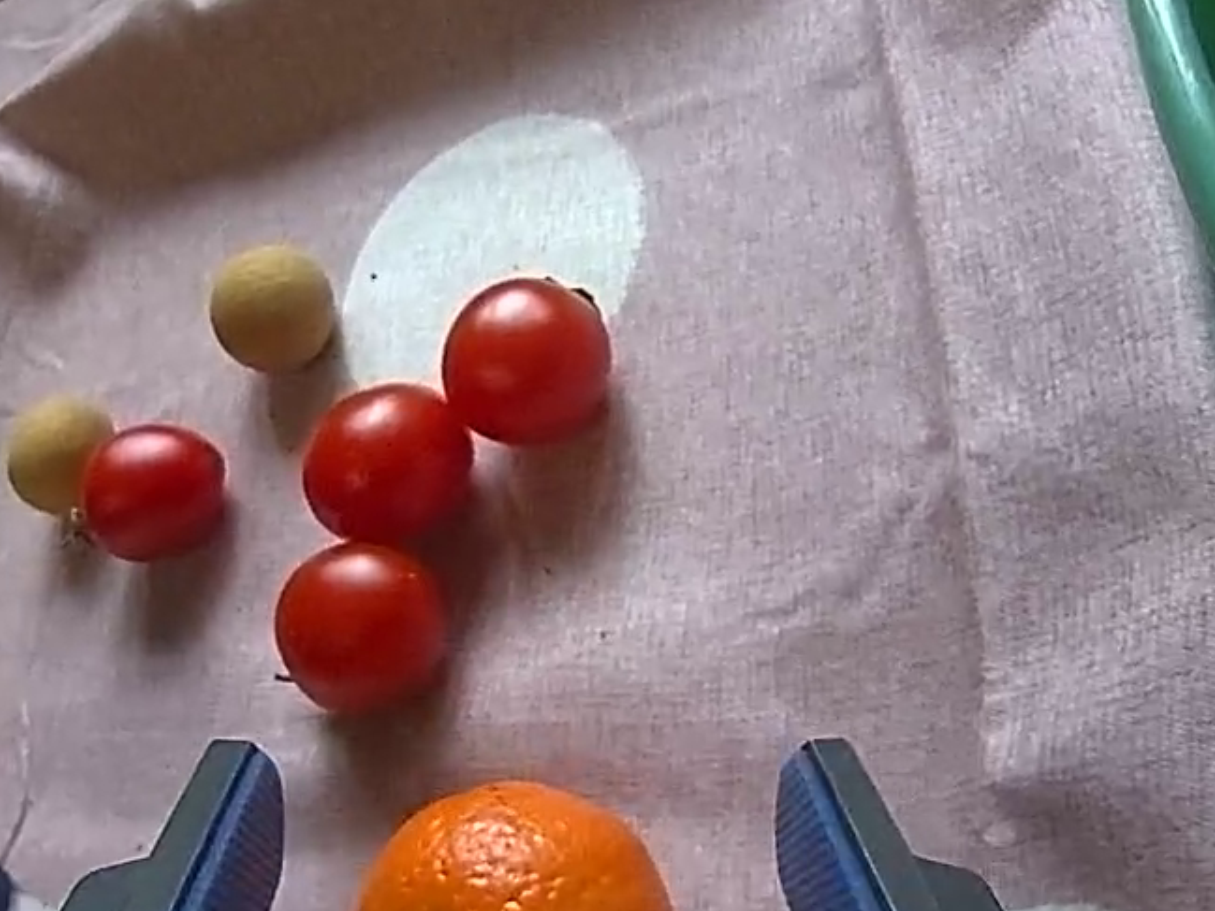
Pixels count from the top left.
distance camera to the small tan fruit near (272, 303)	22.5 centimeters
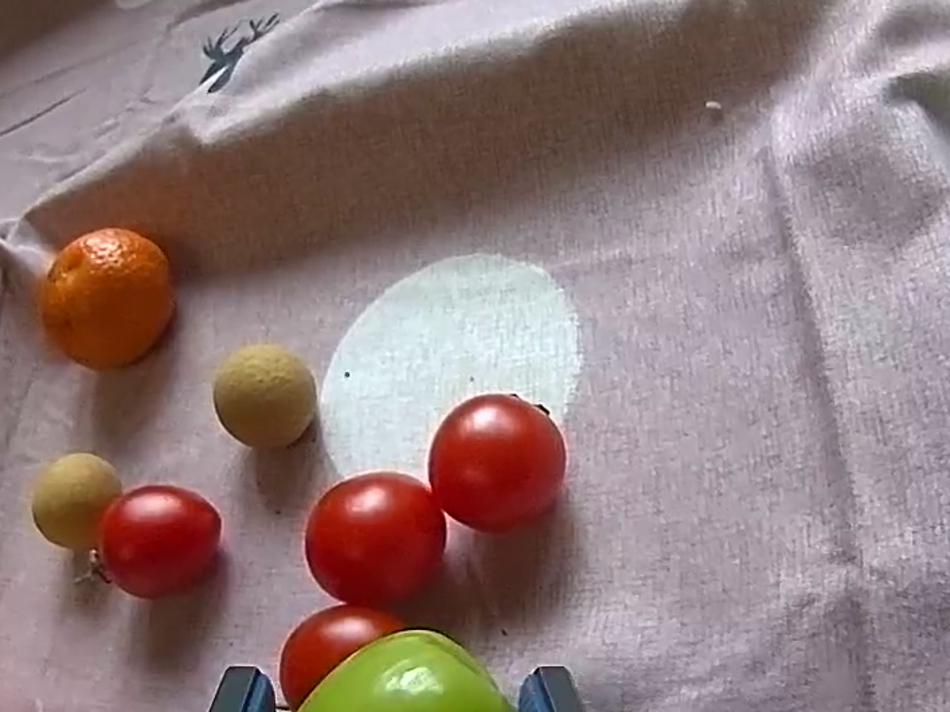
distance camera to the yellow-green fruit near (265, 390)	19.8 centimeters
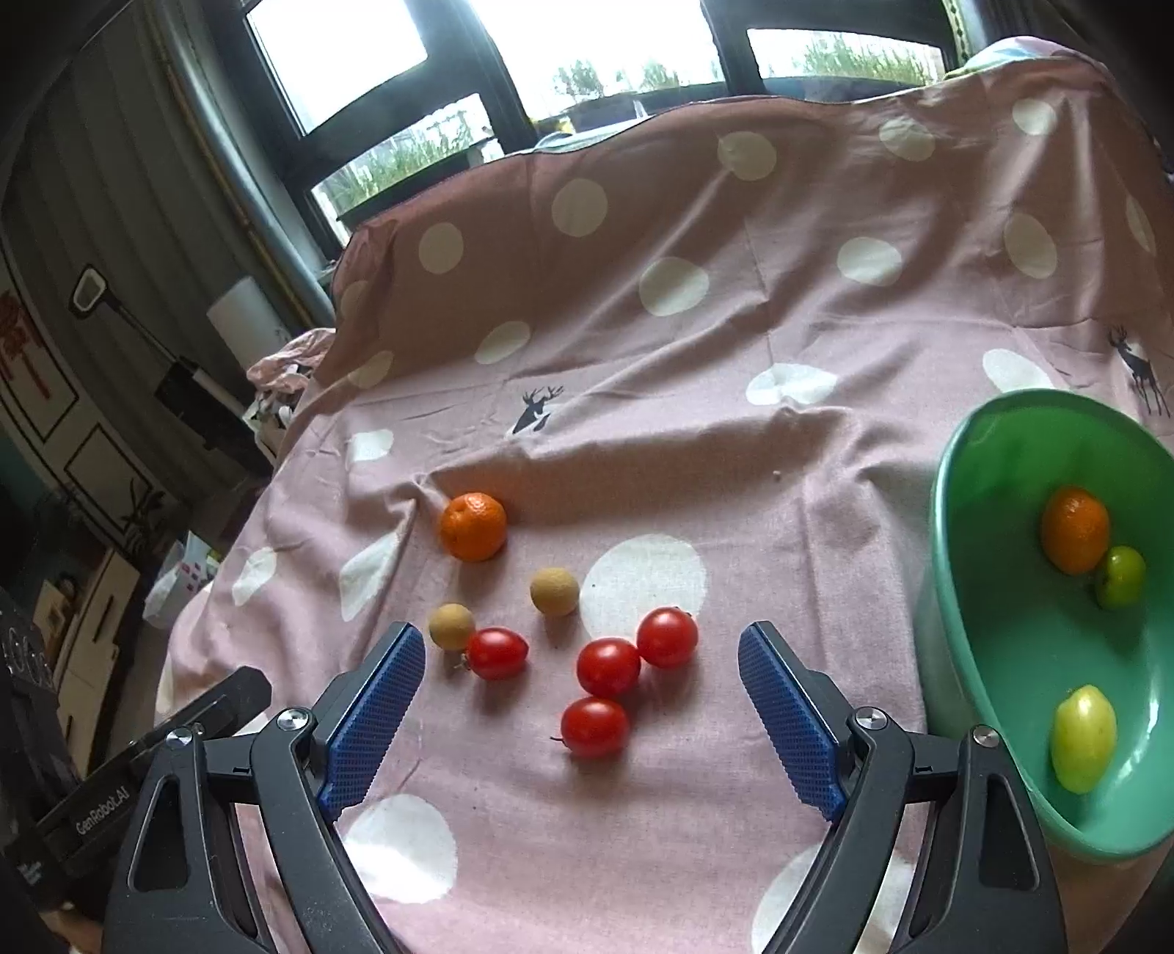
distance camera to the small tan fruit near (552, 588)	22.9 centimeters
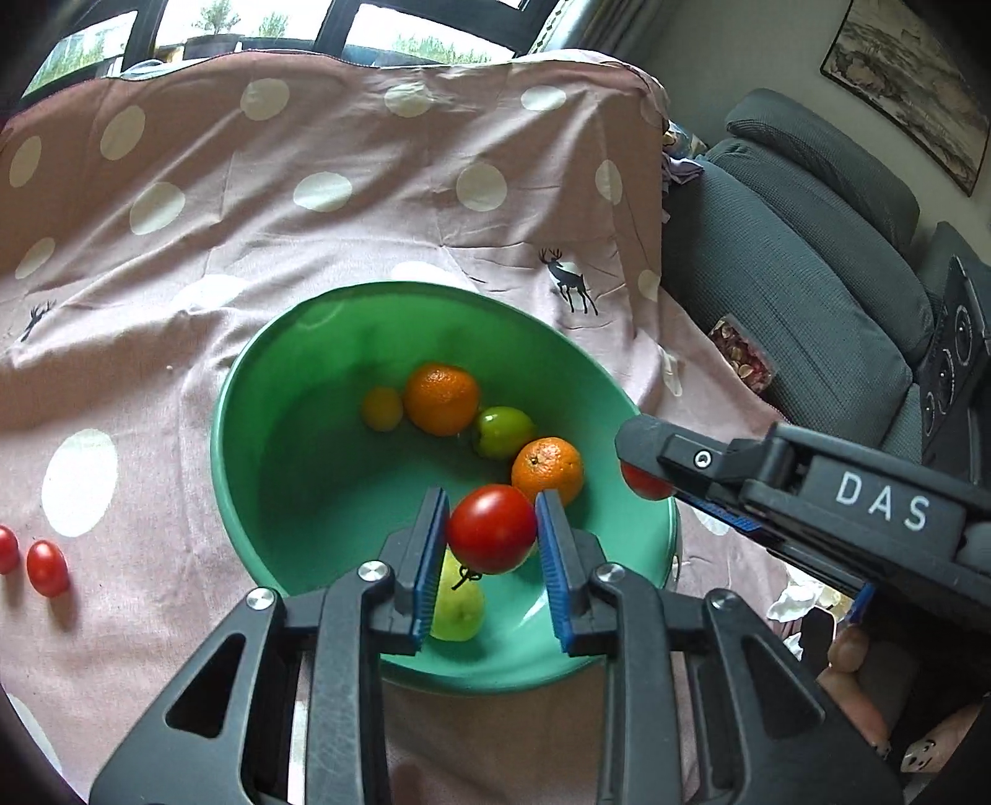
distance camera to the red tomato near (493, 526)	11.1 centimeters
